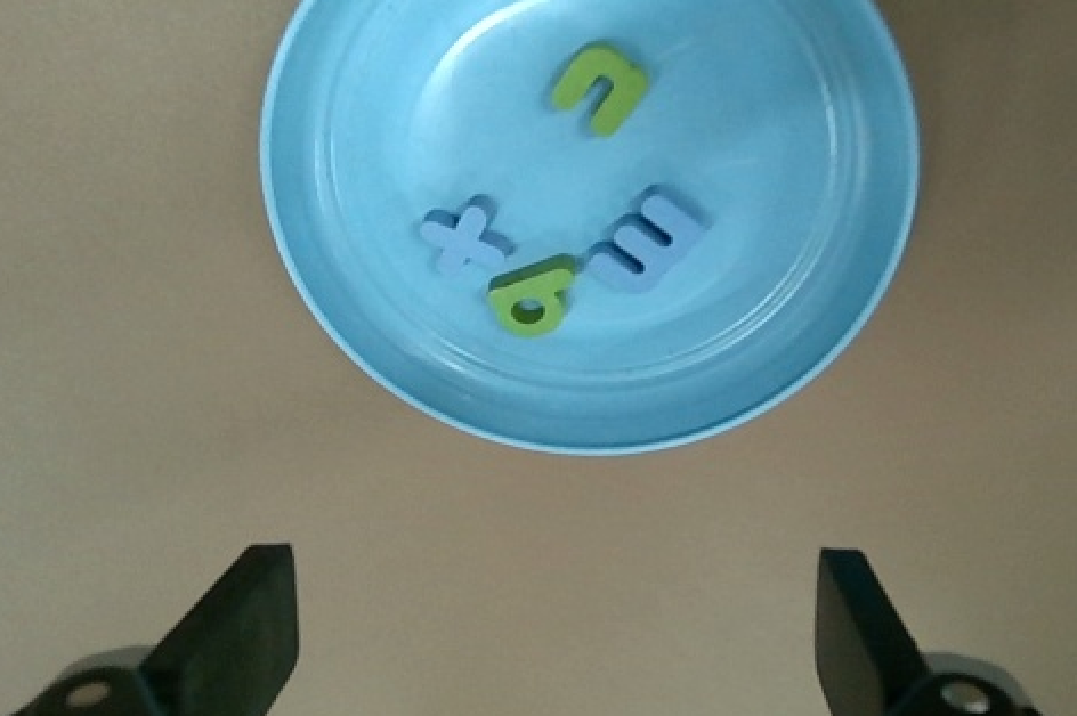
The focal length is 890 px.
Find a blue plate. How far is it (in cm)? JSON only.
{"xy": [459, 199], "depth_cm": 29.6}
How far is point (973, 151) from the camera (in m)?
0.291
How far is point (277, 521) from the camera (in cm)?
37.6
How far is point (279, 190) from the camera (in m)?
0.272
